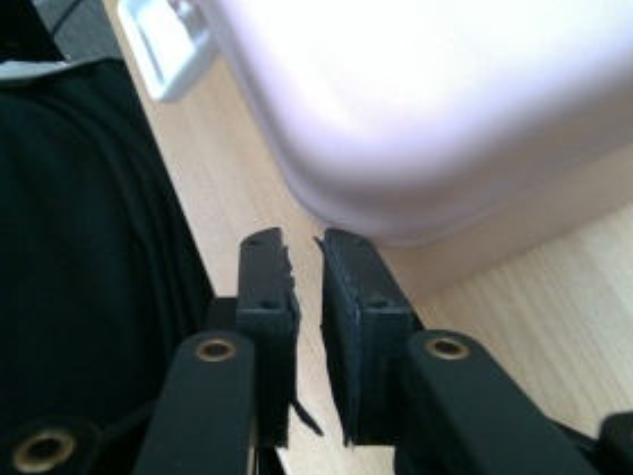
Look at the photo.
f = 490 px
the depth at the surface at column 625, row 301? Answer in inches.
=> 8.4 inches
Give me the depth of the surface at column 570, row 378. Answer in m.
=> 0.209 meters
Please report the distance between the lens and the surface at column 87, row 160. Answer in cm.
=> 26.5 centimeters
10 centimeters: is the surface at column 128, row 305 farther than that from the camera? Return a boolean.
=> True
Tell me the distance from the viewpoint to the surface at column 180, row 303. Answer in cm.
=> 25.7 centimeters
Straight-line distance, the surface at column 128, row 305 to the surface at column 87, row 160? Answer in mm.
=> 88 millimeters
